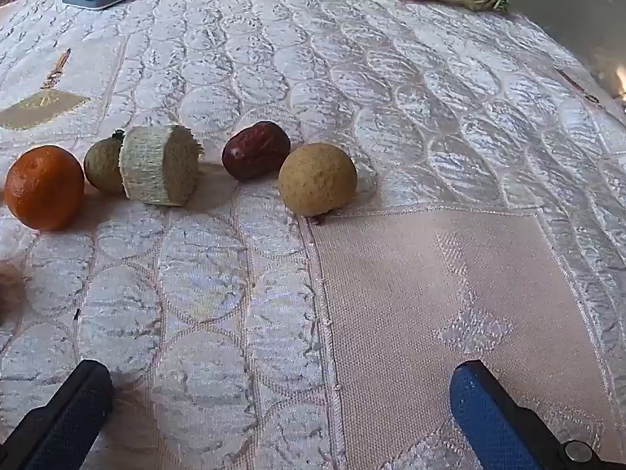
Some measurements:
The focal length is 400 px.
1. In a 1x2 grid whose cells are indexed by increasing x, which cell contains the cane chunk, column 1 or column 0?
column 0
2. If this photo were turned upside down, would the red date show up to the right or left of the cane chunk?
left
